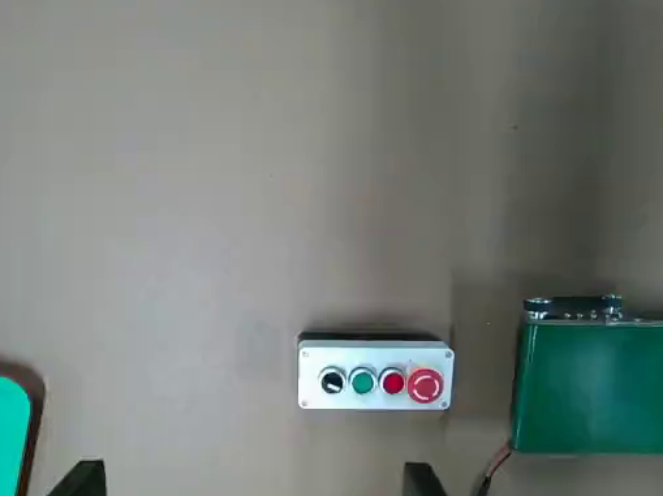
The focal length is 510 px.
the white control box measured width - 7.6 centimetres
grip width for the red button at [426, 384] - 3.8 centimetres
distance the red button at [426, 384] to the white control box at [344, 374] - 8.8 centimetres
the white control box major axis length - 16.9 centimetres
